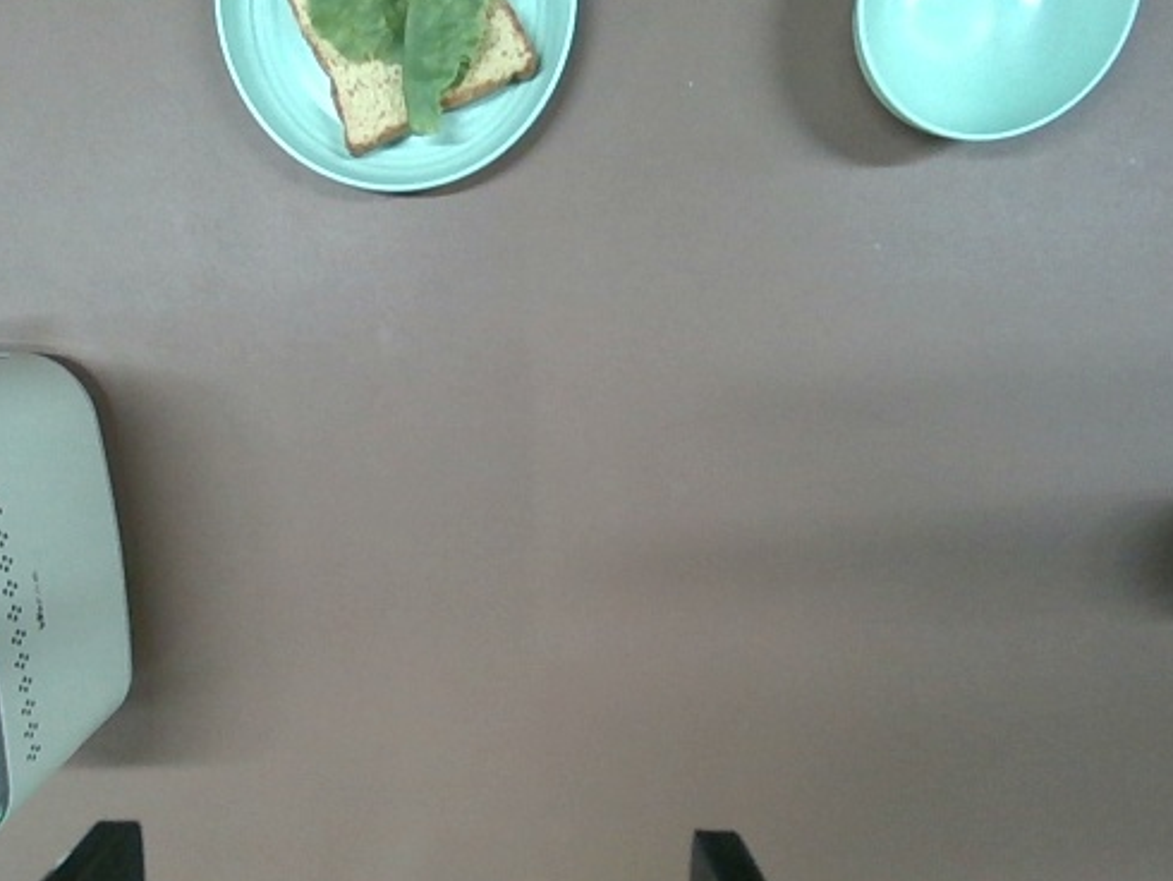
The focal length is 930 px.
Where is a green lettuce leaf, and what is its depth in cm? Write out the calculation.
Location: (403, 5)
Endpoints: (326, 39), (479, 39)
Size in the image = 479 − 326 = 153 px
True size ≈ 8.4 cm
Depth = focal length × true size / size in the image = 930 × 8.4 / 153 = 51.1 cm
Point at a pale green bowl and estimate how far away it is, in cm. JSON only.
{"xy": [982, 39], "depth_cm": 50.1}
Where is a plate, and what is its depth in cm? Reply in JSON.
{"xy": [281, 82], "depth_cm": 52.9}
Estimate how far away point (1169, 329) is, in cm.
53.9
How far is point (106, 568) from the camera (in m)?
0.578
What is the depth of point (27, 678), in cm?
48.6
